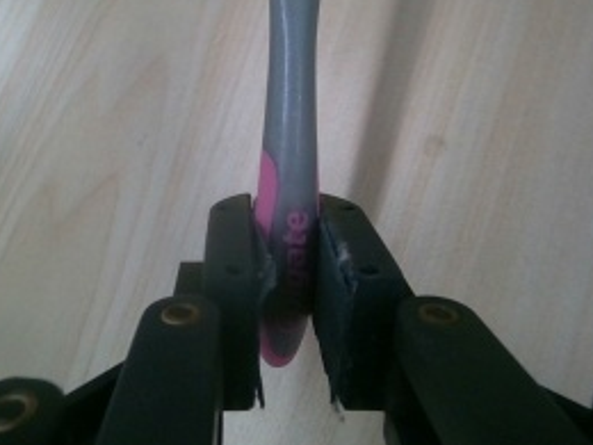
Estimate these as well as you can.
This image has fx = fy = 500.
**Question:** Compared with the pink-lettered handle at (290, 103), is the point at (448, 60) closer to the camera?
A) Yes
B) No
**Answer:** B

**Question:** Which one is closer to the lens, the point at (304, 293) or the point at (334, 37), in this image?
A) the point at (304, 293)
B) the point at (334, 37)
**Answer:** A

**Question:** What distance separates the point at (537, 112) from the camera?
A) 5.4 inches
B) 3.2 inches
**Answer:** A

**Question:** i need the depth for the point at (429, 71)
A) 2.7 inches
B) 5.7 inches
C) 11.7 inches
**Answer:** B

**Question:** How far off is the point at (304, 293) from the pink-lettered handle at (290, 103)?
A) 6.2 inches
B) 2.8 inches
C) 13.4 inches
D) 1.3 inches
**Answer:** D

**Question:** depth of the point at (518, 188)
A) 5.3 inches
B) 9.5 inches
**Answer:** A

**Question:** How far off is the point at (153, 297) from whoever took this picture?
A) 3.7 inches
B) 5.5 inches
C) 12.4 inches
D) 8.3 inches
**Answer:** B

